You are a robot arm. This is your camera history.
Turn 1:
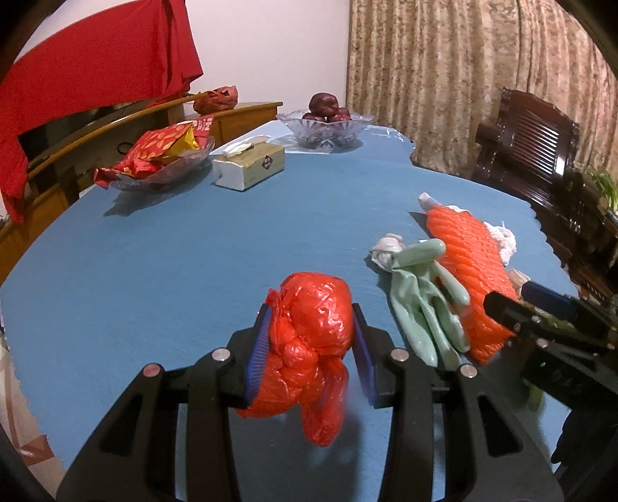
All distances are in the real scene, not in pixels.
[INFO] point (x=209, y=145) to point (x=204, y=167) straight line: 85 mm
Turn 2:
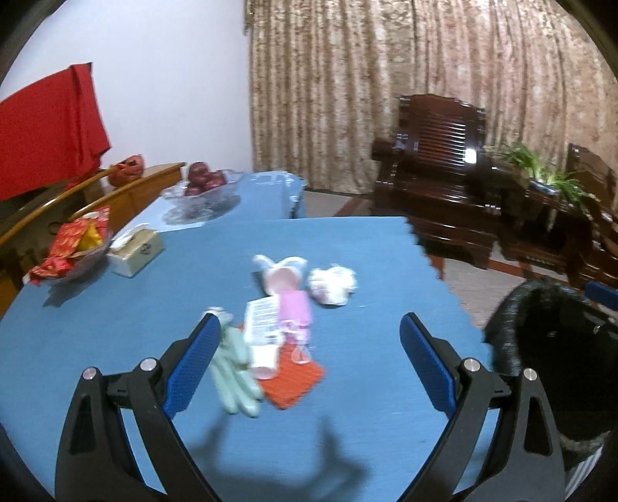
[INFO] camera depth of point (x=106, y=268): 430 mm
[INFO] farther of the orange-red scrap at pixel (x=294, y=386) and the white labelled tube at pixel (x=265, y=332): The white labelled tube
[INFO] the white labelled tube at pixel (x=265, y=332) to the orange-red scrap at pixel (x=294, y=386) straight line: 79 mm
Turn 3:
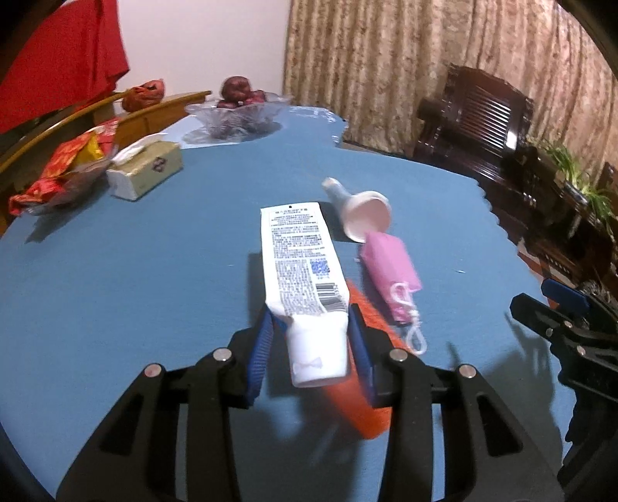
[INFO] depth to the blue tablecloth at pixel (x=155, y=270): 202 mm
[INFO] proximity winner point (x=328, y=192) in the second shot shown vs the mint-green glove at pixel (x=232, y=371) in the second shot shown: The mint-green glove at pixel (x=232, y=371) in the second shot shown
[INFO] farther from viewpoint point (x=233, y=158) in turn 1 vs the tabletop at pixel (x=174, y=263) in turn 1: Point (x=233, y=158) in turn 1
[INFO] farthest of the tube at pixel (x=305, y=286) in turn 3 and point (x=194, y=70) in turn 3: Point (x=194, y=70) in turn 3
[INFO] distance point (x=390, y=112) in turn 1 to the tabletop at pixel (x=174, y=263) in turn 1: 2352 mm
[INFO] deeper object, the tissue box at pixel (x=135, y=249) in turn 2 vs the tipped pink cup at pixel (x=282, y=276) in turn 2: The tissue box
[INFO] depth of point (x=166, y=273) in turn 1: 246 mm
